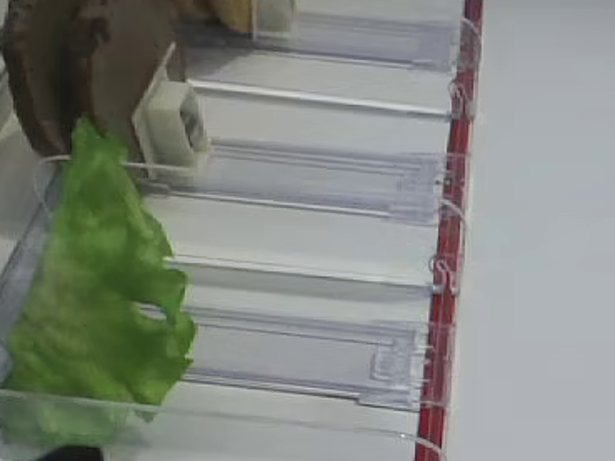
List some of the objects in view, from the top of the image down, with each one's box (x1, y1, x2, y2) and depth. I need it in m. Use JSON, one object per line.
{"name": "green lettuce leaf", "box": [0, 118, 197, 446], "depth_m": 0.277}
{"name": "clear plastic tray", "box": [145, 140, 465, 225], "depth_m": 0.397}

